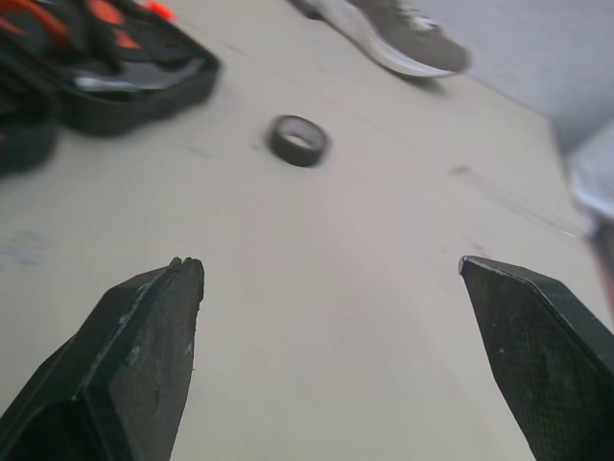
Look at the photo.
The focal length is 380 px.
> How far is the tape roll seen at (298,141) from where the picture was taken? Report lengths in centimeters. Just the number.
27.5
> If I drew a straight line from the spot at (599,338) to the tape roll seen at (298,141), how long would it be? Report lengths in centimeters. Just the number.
23.7
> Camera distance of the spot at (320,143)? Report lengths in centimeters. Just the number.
28.4
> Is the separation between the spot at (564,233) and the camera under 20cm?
no
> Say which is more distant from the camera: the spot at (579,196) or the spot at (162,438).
spot at (579,196)
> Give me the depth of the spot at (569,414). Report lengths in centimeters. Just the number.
6.1
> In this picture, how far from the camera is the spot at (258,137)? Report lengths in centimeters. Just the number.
28.1
